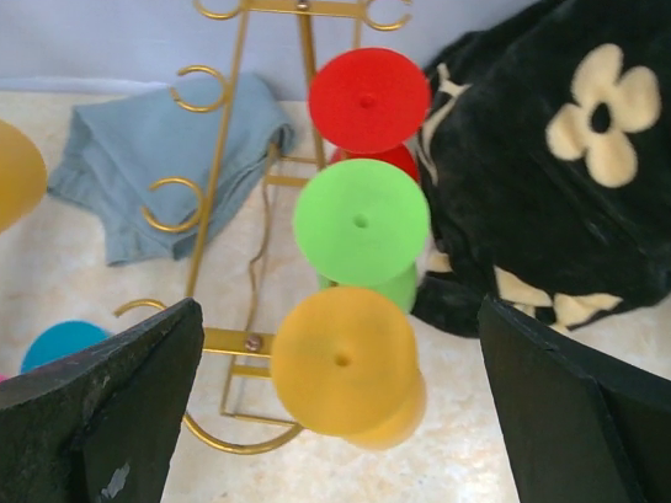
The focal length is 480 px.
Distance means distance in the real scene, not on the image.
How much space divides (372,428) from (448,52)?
1.613ft

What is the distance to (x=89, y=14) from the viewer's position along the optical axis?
1.951ft

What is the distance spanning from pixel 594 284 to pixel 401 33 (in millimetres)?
366

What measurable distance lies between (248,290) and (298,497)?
243mm

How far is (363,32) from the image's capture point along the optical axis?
58.6 cm

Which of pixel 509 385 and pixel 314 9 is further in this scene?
pixel 314 9

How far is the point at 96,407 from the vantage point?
0.288 feet

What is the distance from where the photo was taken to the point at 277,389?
0.24 m

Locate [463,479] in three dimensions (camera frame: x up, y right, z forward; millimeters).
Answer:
(-250, 141, 526)

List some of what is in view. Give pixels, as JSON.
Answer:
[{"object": "yellow wine glass", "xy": [344, 360]}]

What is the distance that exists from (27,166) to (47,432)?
0.31 meters

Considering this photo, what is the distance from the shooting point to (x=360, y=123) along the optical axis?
288 millimetres

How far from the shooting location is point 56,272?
633 mm

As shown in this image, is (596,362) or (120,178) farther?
(120,178)

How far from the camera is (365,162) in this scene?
0.907 ft

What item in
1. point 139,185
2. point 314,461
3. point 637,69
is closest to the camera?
point 637,69

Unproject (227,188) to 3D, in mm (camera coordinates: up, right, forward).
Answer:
(82, -141, 633)

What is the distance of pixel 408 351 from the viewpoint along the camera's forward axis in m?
0.24
